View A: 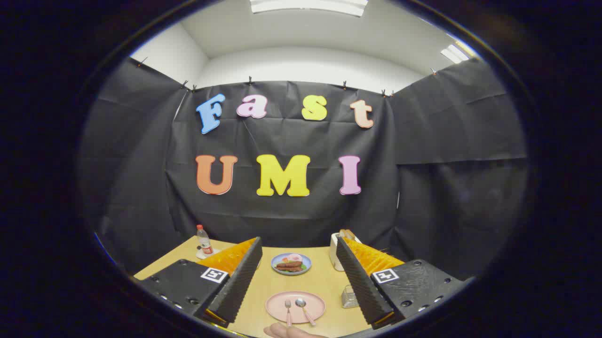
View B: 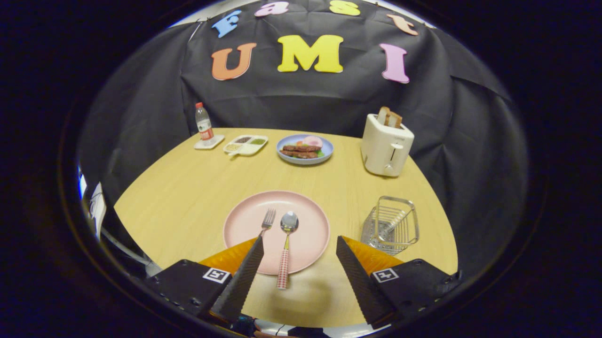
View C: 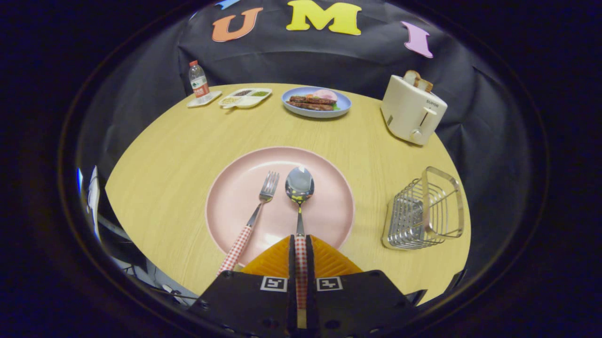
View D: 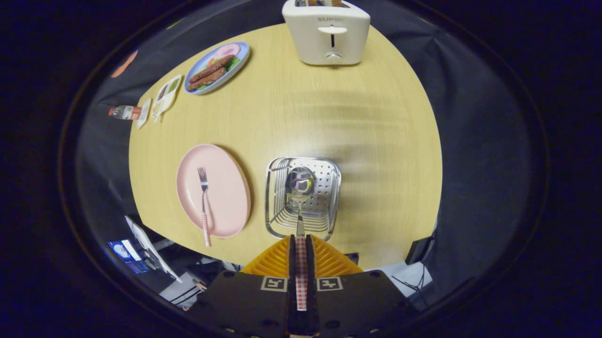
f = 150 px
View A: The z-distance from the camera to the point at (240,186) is 35.2 inches.
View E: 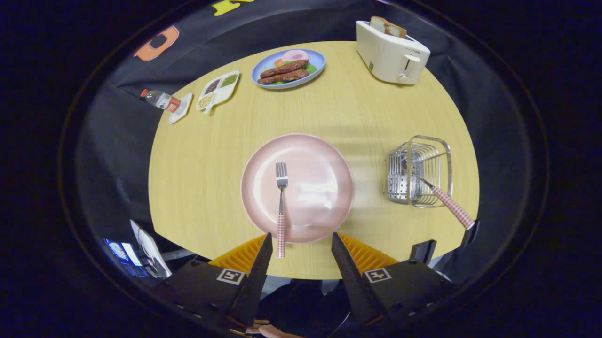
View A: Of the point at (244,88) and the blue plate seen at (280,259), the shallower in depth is the blue plate seen at (280,259).
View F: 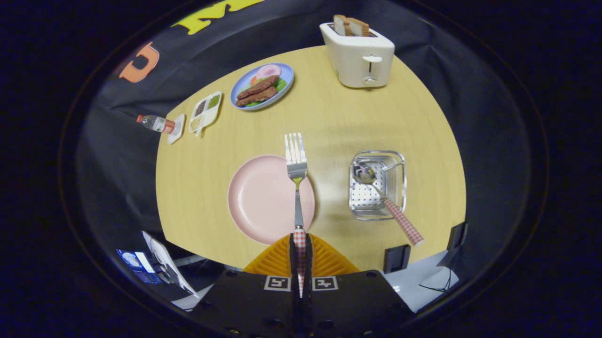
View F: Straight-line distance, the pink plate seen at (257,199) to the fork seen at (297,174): 7.7 inches.
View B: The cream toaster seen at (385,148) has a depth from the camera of 14.5 inches.
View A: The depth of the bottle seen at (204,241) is 20.6 inches.
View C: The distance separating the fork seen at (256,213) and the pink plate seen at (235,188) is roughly 2.4 inches.
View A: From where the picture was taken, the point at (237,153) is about 35.5 inches away.
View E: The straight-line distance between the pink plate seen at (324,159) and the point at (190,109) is 20.1 inches.
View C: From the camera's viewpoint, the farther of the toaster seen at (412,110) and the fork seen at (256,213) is the toaster.
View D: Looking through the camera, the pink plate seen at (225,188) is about 10.0 inches away.
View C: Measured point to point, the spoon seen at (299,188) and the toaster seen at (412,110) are 12.4 inches apart.
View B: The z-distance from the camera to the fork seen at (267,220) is 10.9 inches.
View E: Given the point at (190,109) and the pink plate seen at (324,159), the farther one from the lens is the point at (190,109).
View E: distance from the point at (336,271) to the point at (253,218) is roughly 7.6 inches
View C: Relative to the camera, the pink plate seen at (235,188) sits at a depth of 8.0 inches.
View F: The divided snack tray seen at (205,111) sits 15.2 inches from the camera.
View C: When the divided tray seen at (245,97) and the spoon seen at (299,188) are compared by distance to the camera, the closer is the spoon.
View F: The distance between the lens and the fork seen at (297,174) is 6.1 inches.
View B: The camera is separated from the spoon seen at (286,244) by 9.2 inches.
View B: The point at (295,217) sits 11.4 inches from the camera.
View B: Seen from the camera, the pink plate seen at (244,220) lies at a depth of 10.7 inches.
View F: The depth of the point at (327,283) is 2.3 inches.
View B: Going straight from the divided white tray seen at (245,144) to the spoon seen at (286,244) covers 17.5 inches.
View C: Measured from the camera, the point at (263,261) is 3.3 inches away.
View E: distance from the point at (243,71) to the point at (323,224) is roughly 21.4 inches
